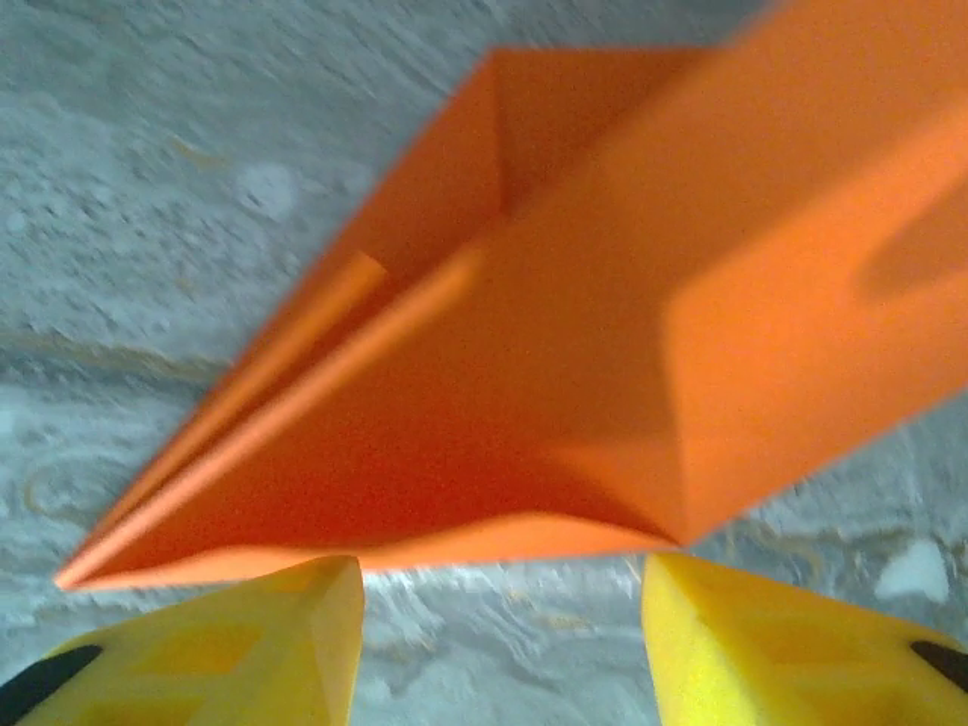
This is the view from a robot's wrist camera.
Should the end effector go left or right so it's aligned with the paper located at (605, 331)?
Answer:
right
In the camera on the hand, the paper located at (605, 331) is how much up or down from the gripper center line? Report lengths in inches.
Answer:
1.0 up
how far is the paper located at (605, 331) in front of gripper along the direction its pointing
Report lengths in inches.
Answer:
1.6
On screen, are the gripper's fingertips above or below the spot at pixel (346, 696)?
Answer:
above
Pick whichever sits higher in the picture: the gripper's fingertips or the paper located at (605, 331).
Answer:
the paper located at (605, 331)
